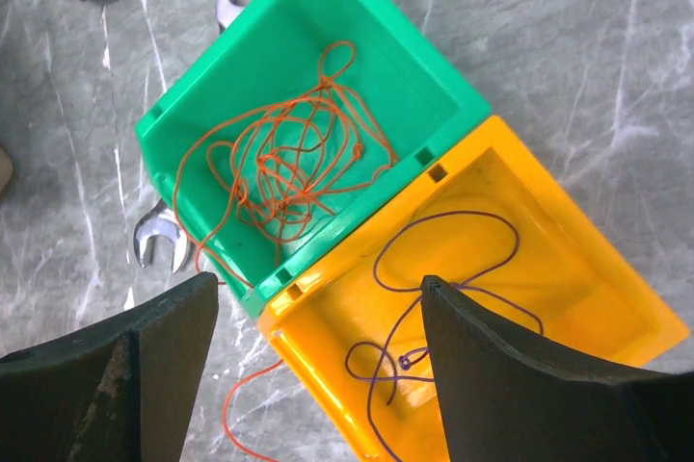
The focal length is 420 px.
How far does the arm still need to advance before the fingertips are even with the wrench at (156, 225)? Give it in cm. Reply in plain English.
The approach-axis offset between the TCP and the wrench at (156, 225) is 12.2cm.
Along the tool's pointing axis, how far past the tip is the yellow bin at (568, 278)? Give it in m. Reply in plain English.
To be level with the yellow bin at (568, 278), the gripper must still advance 0.053m.
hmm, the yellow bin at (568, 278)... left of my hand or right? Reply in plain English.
Relative to the end effector, the yellow bin at (568, 278) falls on the right.
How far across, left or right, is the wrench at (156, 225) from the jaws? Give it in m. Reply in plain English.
The left-right offset of the wrench at (156, 225) with respect to the end effector is 0.128m to the left.
